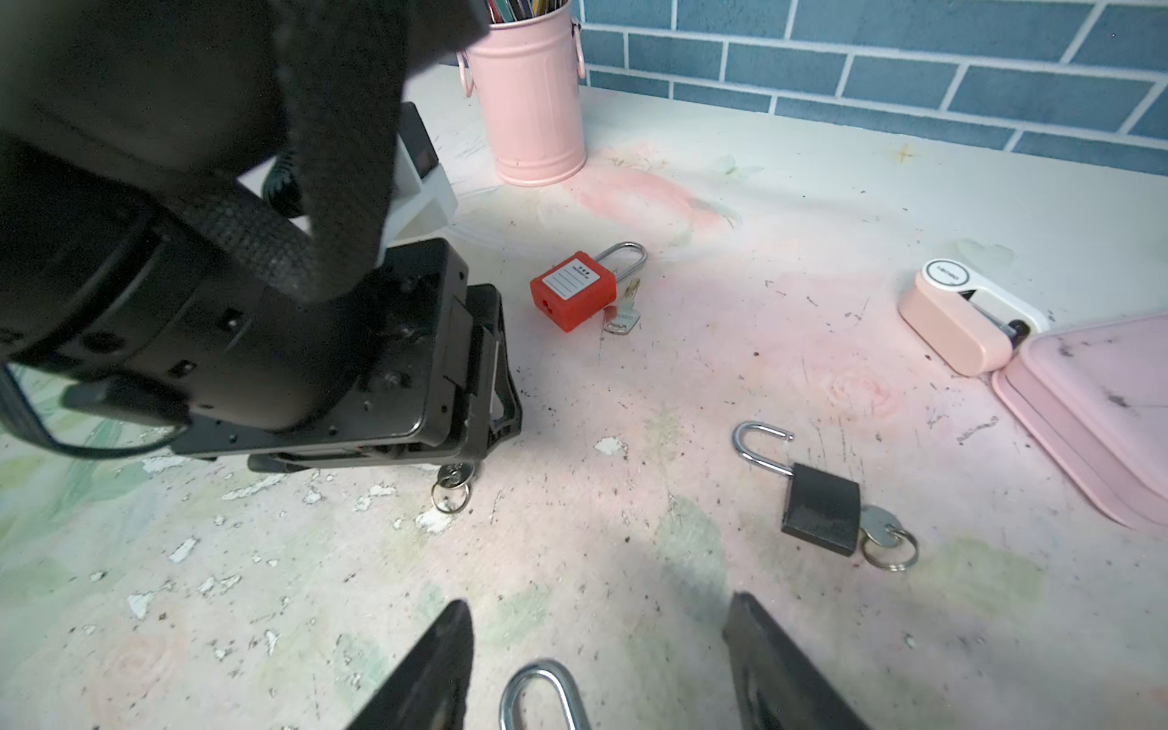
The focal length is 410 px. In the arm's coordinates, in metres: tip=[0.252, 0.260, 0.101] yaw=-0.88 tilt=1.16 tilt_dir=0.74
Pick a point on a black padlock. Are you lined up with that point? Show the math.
Black padlock: at (822, 508)
Going straight down, the gripper lands at: (613, 672)
Error right in the picture ≈ 0.095 m
Error up in the picture ≈ 0.054 m
Picture right, in the arm's axes = (cos(yaw), sin(yaw)) = (cos(-0.88), sin(-0.88)) = (0.637, -0.771)
Picture up, in the arm's axes = (-sin(yaw), cos(yaw)) = (0.771, 0.637)
Move = error right × picture right + error up × picture up = 0.095 × (0.637, -0.771) + 0.054 × (0.771, 0.637) = (0.102, -0.039) m
Target = tip + move = (0.252, 0.260) + (0.102, -0.039) = (0.354, 0.221) m
Length of the move = √(0.102² + (-0.039)²) = 0.109 m
Lined up (within 0.02 m)? 0.109 ≥ 0.02, so no
